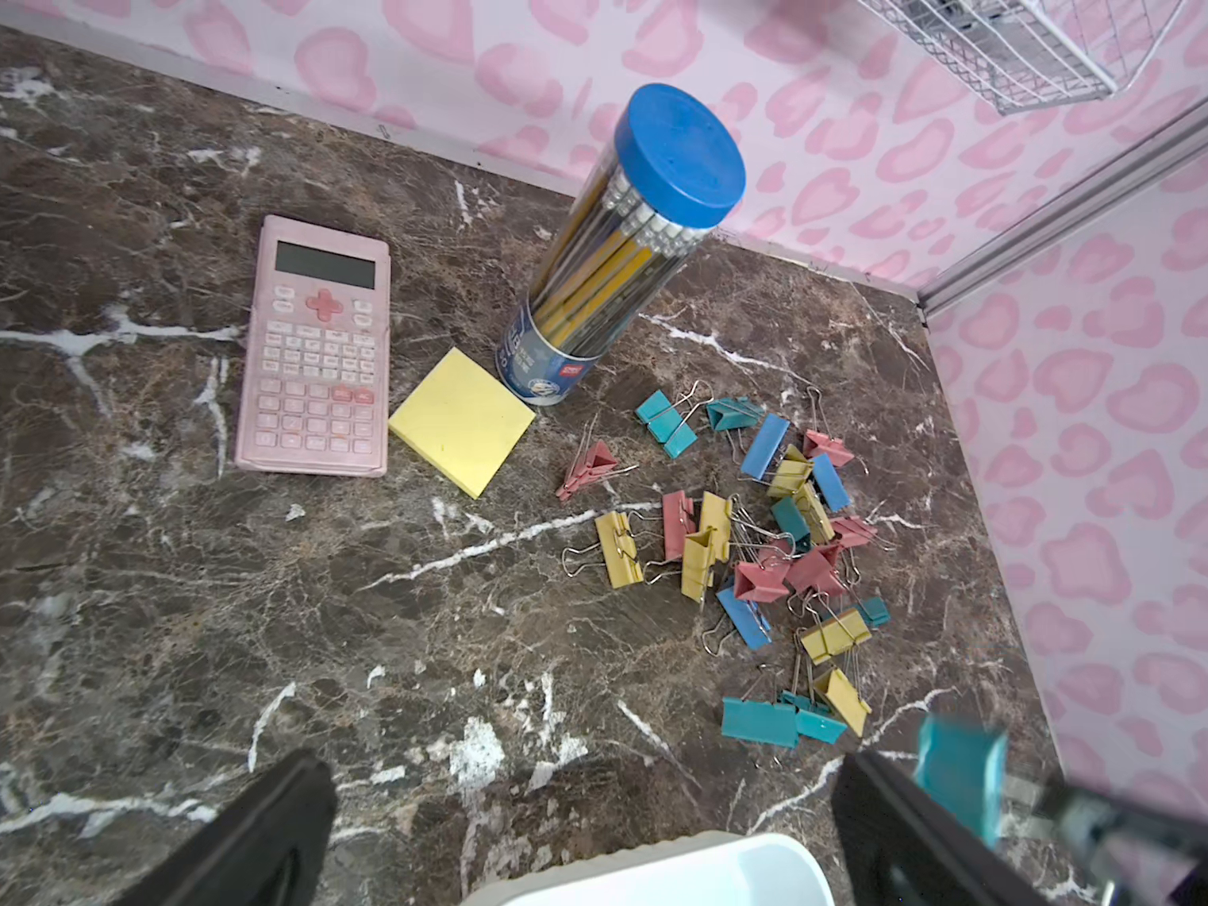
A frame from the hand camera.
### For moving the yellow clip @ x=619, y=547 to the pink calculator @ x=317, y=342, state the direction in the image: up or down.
Up.

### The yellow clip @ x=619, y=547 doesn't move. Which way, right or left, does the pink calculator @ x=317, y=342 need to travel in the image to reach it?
Right.

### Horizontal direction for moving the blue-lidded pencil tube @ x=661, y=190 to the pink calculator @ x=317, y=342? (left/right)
Left.

